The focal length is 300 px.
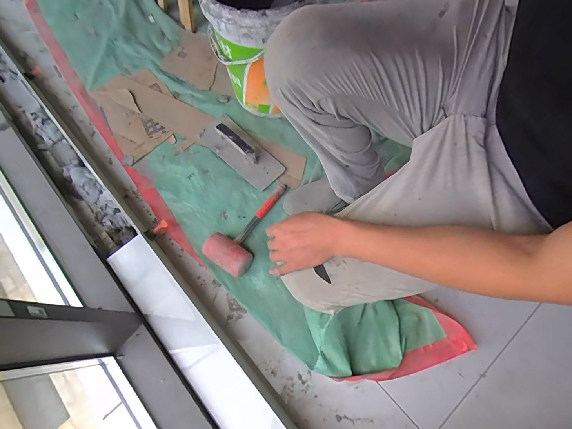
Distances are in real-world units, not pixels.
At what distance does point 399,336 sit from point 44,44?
159.8 centimetres

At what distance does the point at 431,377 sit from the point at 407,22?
73.3 cm

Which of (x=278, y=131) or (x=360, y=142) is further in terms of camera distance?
(x=278, y=131)

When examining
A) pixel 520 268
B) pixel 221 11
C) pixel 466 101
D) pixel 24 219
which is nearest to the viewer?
pixel 520 268

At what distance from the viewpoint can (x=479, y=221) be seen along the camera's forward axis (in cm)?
46.3

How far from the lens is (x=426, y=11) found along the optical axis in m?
0.458

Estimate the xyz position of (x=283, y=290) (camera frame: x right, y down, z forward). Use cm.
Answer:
(-0.8, 19.7, 78.8)

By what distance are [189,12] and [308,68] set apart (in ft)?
3.838

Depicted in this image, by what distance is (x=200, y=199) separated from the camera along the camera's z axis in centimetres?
89.7

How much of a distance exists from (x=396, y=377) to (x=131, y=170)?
0.922 metres

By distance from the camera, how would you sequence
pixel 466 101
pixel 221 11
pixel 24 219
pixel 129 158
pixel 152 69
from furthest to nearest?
pixel 152 69, pixel 129 158, pixel 24 219, pixel 221 11, pixel 466 101

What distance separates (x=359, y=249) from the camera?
46.5cm

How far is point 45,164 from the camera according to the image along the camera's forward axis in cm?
88.4

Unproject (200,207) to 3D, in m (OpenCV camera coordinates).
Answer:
(-0.252, -0.020, 0.887)

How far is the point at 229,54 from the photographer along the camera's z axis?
836mm

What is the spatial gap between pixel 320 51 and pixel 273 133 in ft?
1.959

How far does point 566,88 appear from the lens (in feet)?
1.317

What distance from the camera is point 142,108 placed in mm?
1043

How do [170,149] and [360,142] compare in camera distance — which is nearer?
[360,142]

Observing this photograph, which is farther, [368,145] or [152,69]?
[152,69]

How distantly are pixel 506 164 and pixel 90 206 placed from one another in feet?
3.208

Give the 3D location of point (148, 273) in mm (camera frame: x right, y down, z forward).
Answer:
(-337, 144, 744)

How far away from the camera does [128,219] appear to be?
839 millimetres
